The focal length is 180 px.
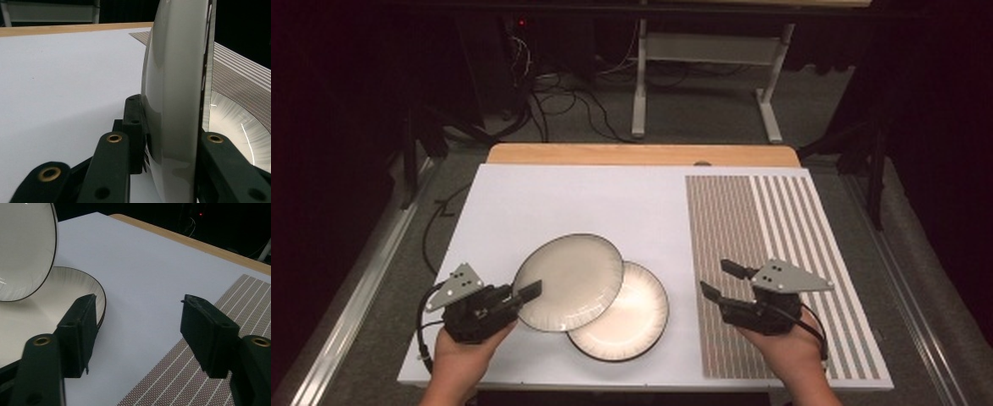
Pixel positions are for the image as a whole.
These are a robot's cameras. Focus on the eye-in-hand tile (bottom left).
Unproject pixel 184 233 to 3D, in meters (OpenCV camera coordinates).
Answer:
(0.481, -0.703, 1.852)

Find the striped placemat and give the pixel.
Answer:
(242, 330)

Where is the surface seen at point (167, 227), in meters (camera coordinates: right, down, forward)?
(0.278, -0.684, 1.636)

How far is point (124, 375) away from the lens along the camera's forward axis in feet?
0.669

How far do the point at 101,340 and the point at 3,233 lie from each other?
0.183m

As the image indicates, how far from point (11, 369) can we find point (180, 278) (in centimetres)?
32.4

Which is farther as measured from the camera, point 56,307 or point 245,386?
point 56,307

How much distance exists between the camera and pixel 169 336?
0.249m

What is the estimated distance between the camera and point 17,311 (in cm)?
24.8

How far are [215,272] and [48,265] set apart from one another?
0.310m

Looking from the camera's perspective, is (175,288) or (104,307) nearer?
(104,307)

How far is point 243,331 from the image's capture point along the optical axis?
0.261m

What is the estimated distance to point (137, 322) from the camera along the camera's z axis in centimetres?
26.3

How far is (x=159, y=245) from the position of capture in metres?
0.456

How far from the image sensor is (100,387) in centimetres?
19.1

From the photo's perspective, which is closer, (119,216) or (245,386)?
(245,386)

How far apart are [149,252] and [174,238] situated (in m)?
0.143

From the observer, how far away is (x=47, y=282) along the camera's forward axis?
284mm
